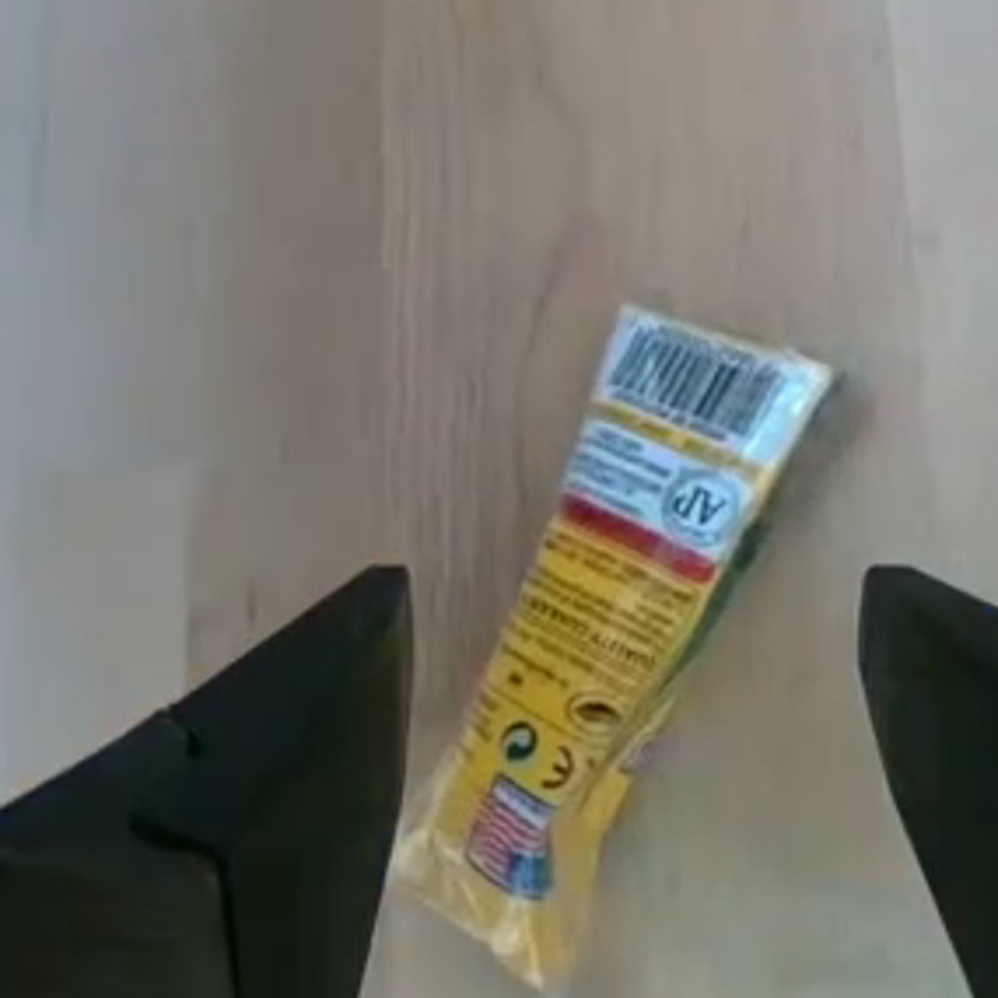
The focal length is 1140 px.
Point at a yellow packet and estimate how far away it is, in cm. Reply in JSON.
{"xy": [618, 625], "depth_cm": 15.3}
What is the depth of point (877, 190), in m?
0.169
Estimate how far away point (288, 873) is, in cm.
7.0
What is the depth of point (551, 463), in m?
0.187
